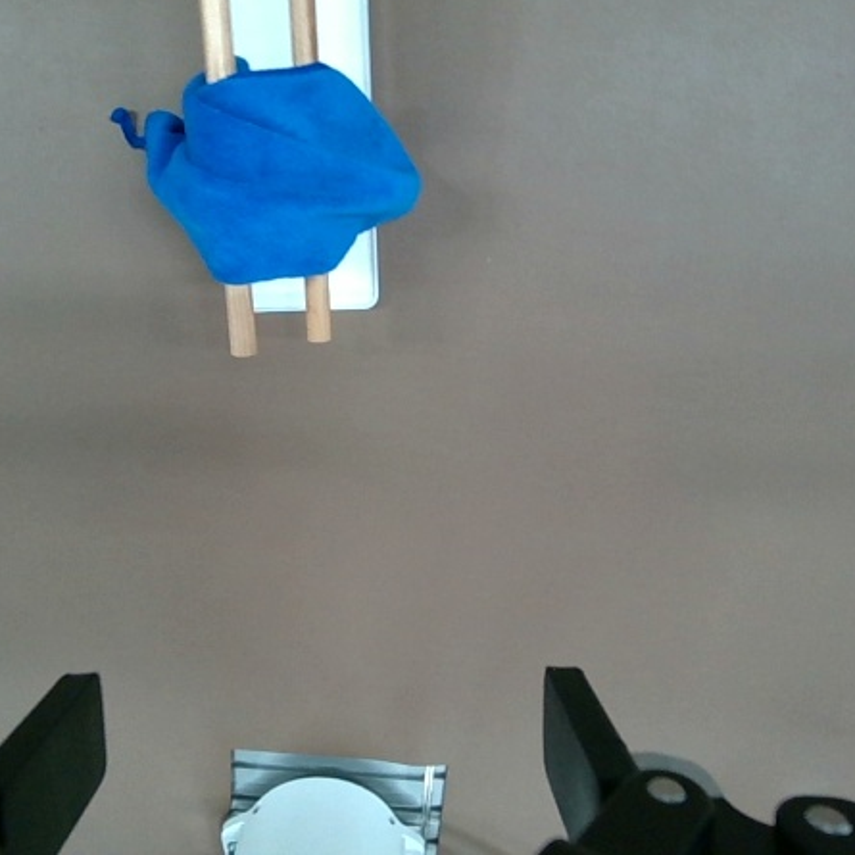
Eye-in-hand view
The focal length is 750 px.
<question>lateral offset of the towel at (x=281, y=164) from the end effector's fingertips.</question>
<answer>Left 3.9 cm.</answer>
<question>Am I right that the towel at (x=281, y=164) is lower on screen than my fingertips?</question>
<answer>No.</answer>
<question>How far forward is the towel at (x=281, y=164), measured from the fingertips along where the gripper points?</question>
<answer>23.9 cm.</answer>
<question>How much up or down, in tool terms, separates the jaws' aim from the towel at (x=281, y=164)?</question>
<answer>Up 16.6 cm.</answer>
